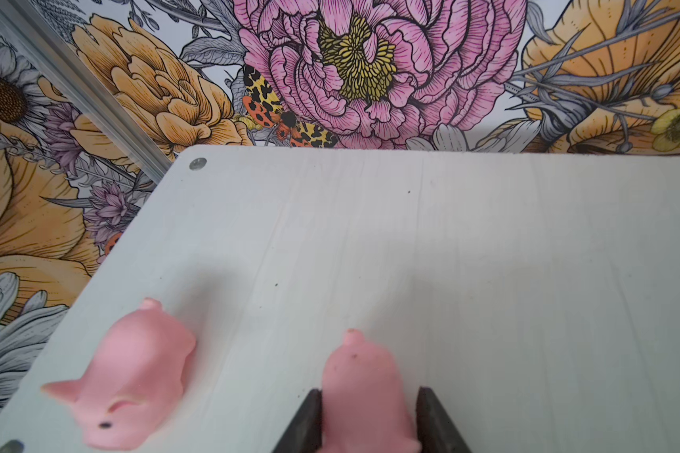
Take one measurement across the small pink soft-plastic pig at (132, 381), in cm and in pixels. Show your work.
True size ≈ 3.6 cm
Edge pixels: (99, 343), (165, 418)
Size in pixels = √((165 − 99)² + (418 − 343)²) = 100 px
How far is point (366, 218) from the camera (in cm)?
14.8
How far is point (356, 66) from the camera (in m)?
0.334
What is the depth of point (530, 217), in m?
0.138
